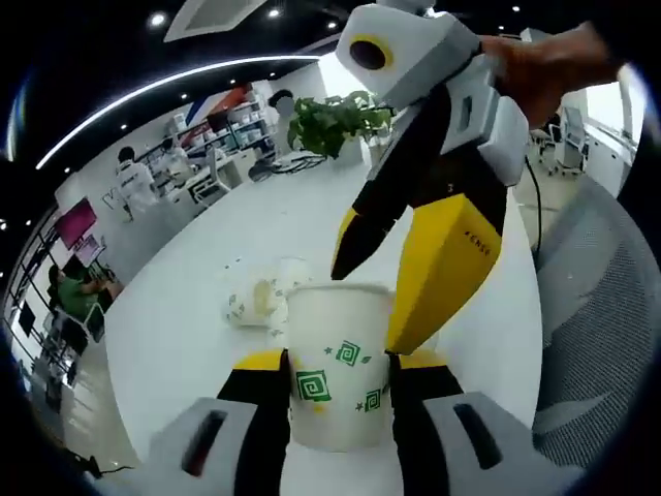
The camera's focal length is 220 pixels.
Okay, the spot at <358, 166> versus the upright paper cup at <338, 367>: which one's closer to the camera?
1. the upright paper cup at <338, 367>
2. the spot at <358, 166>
1. the upright paper cup at <338, 367>
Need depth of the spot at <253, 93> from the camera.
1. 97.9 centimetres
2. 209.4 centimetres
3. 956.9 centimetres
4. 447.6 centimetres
4. 447.6 centimetres
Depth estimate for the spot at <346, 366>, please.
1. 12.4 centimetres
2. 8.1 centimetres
2. 8.1 centimetres
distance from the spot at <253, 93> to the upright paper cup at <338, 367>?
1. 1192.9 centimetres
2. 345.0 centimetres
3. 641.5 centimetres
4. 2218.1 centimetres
3. 641.5 centimetres
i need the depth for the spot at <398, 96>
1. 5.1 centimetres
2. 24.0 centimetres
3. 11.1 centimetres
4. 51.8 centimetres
3. 11.1 centimetres
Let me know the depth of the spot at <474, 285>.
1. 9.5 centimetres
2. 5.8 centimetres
2. 5.8 centimetres
